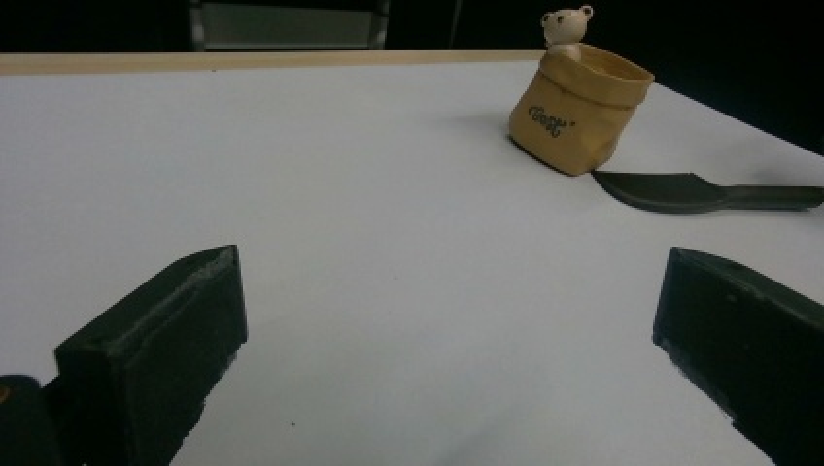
Operator: Check whether the tan bag-shaped pot located at (585, 94) measures more than 10 centimetres from side to side.
Robot: No.
